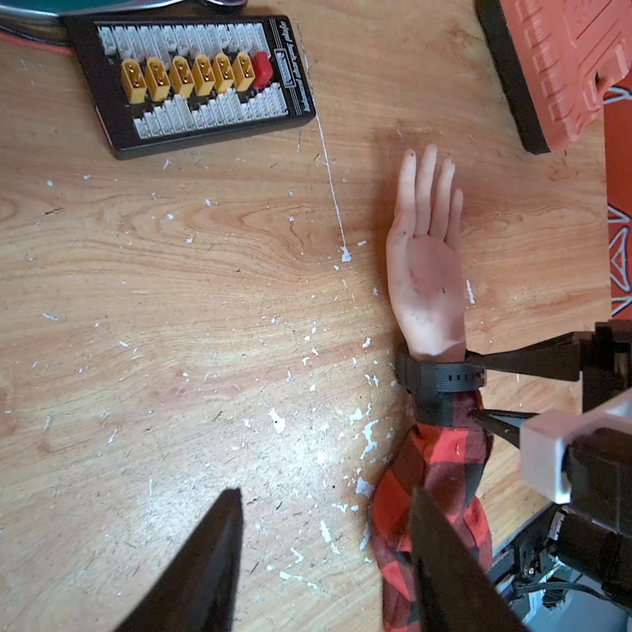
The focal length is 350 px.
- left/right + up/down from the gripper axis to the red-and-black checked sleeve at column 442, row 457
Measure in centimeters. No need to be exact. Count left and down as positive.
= [-10, 15]
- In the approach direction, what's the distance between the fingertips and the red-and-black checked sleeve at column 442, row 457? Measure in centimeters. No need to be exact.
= 15
